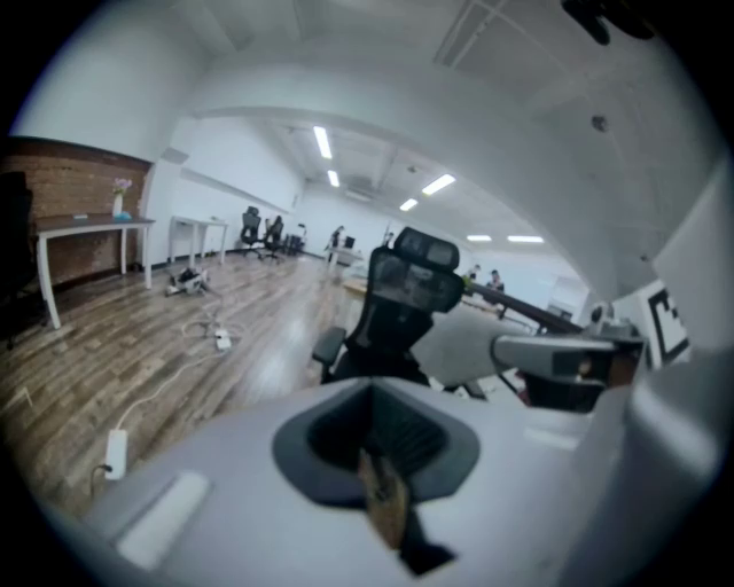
What's the depth to the surface at (468, 235)? Answer in feet. Depth: 18.2 feet.
Find the distance between the surface at (289, 214) and the camera. Answer in feet. The camera is 17.7 feet from the surface at (289, 214).
What's the depth to the surface at (234, 287)? Answer in feet. About 6.5 feet from the camera.
Assess if the surface at (489, 173) is at a larger distance from the camera than the surface at (352, 219). Return a boolean. False
How far off is the surface at (473, 317) from whoever took this picture? Answer in feet. That's 0.5 feet.
